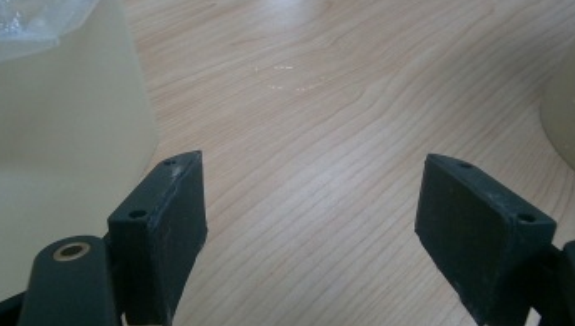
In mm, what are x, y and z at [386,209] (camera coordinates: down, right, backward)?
(22, 47, -173)

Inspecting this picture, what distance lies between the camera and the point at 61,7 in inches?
3.76

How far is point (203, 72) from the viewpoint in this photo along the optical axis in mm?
239

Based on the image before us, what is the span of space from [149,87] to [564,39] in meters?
0.30

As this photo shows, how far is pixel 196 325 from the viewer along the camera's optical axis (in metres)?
0.14

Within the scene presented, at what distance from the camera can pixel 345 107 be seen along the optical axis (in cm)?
21.8

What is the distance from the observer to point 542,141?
0.20 meters

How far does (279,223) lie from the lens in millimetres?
167

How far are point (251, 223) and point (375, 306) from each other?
64mm

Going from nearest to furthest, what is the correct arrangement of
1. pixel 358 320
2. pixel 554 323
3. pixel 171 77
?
pixel 554 323 → pixel 358 320 → pixel 171 77

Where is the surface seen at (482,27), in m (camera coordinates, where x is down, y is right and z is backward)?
(-0.103, 0.148, -0.279)

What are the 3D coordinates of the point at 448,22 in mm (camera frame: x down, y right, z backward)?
(-108, 124, -282)

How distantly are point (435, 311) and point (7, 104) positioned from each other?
16.0 centimetres

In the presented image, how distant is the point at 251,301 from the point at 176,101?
0.433ft

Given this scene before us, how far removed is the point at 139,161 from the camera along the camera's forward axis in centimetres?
18.0

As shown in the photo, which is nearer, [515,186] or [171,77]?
[515,186]

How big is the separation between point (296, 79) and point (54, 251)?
0.622 feet

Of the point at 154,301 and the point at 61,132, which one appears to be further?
the point at 61,132

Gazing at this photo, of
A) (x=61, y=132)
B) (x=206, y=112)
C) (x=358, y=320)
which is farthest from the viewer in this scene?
(x=206, y=112)

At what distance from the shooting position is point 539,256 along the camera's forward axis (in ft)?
0.23

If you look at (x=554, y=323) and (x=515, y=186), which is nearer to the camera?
(x=554, y=323)

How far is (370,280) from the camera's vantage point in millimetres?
151

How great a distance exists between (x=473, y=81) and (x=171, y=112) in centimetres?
19.2
